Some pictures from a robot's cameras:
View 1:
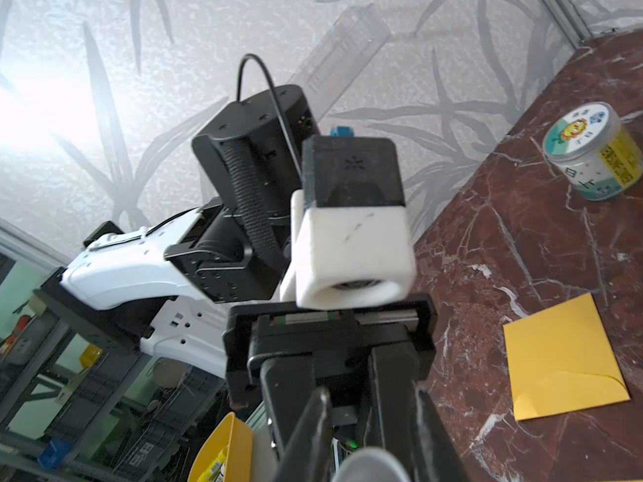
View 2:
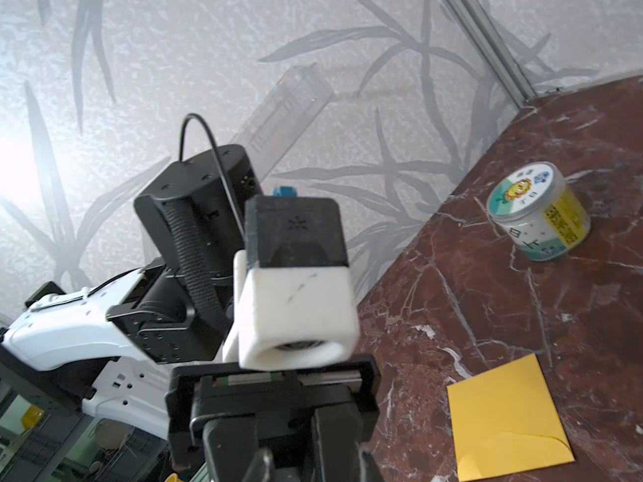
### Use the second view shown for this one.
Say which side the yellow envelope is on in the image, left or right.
Right.

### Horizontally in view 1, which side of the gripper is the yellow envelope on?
Right.

